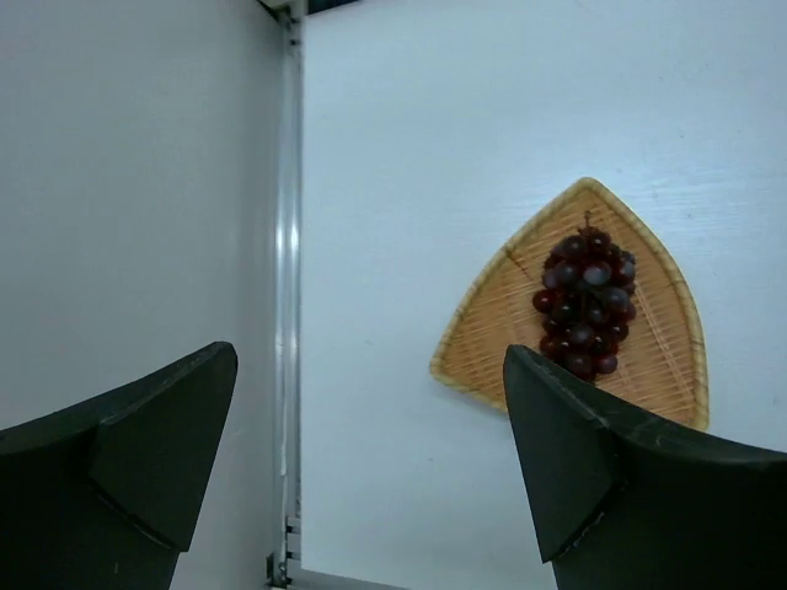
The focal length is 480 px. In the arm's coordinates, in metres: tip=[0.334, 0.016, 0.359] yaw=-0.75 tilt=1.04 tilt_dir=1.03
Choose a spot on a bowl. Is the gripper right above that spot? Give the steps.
Bowl: at (492, 334)
Going straight down, the gripper lands at: (501, 355)
Error right in the image ≈ -0.005 m
Error up in the image ≈ 0.020 m
Image right, in the arm's axes = (cos(yaw), sin(yaw)) = (cos(-0.75), sin(-0.75)) = (0.732, -0.682)
Image up, in the arm's axes = (-sin(yaw), cos(yaw)) = (0.682, 0.732)
Move = error right × image right + error up × image up = -0.005 × (0.732, -0.682) + 0.020 × (0.682, 0.732) = (0.010, 0.018) m
Goal = tip + move = (0.334, 0.016) + (0.010, 0.018) = (0.344, 0.034) m
Distance to move = √(0.010² + 0.018²) = 0.021 m
Lined up (within 0.02 m)? 0.021 ≥ 0.02, so no
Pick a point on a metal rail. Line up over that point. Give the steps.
Metal rail: at (289, 307)
Going straight down, the gripper lands at: (501, 355)
Error right in the image ≈ -0.248 m
Error up in the image ≈ 0.058 m
Image right, in the arm's axes = (cos(yaw), sin(yaw)) = (cos(-0.75), sin(-0.75)) = (0.732, -0.682)
Image up, in the arm's axes = (-sin(yaw), cos(yaw)) = (0.682, 0.732)
Move = error right × image right + error up × image up = -0.248 × (0.732, -0.682) + 0.058 × (0.682, 0.732) = (-0.142, 0.212) m
Goal = tip + move = (0.334, 0.016) + (-0.142, 0.212) = (0.192, 0.228) m
Distance to move = √((-0.142)² + 0.212²) = 0.255 m
Already lined up (within 0.02 m)? 0.255 ≥ 0.02, so no
